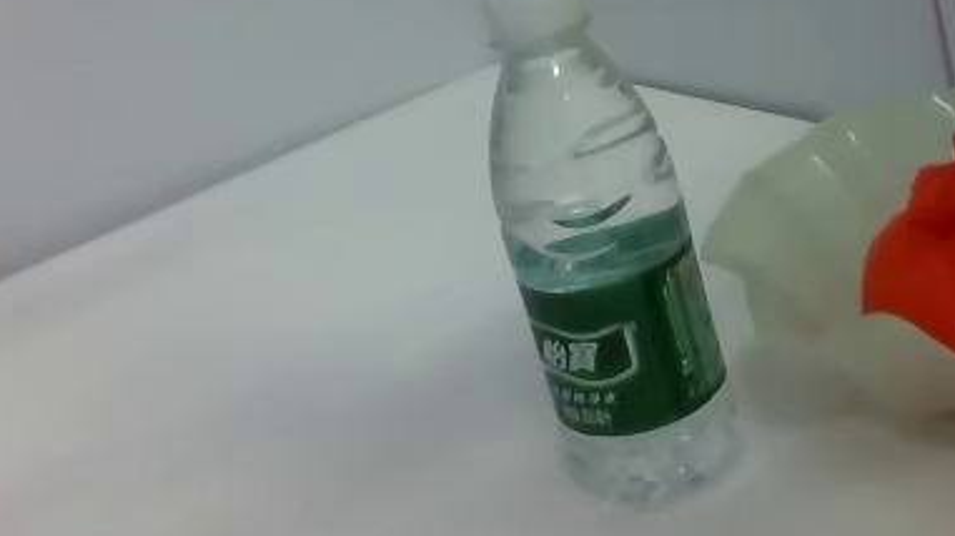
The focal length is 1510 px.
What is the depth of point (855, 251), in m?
0.590
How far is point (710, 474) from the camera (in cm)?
50.4
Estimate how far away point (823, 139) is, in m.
0.609
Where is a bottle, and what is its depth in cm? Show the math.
Pixel: (585, 179)
Opposite edges: (511, 254), (683, 210)
Size in pixels = √((683 − 511)² + (254 − 210)²) = 178 px
True size ≈ 5.7 cm
Distance from the camera = focal length × true size / size in pixels = 1510 × 5.7 / 178 = 48.4 cm
